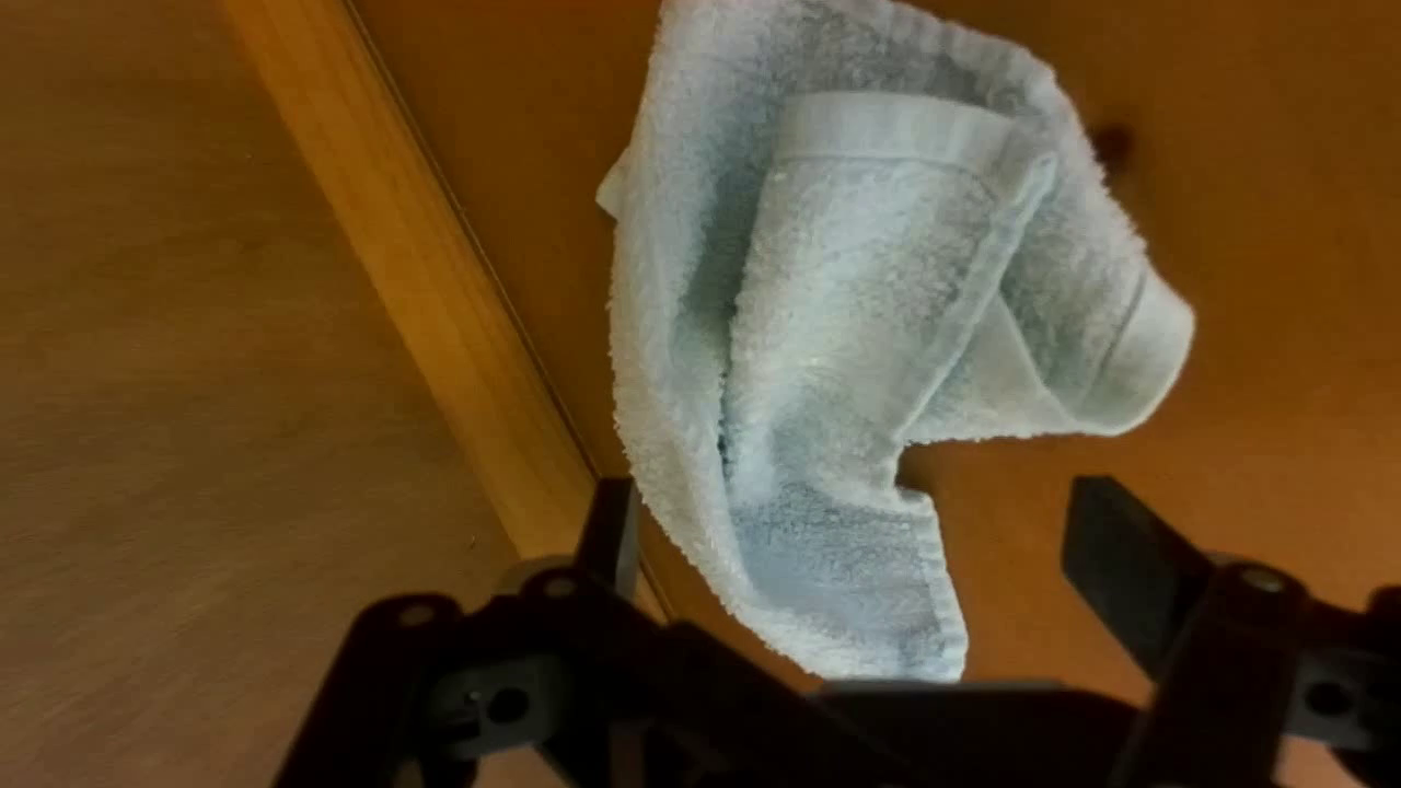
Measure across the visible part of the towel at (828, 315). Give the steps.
Real size ≈ 14.3 cm
Opposite edges: (668, 535), (1024, 49)
Size in pixels = sqrt((1024 - 668)^2 + (535 - 49)^2) = 602 px
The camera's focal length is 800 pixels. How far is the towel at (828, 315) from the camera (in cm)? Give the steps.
Depth = focal length * real size / size in pixels = 800 * 14.3 / 602 = 19.0 cm
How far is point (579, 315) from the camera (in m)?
0.281
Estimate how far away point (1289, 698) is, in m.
0.086
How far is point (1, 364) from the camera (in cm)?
20.5
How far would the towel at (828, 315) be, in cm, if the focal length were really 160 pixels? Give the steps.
Depth = focal length * real size / size in pixels = 160 * 14.3 / 602 = 3.8 cm
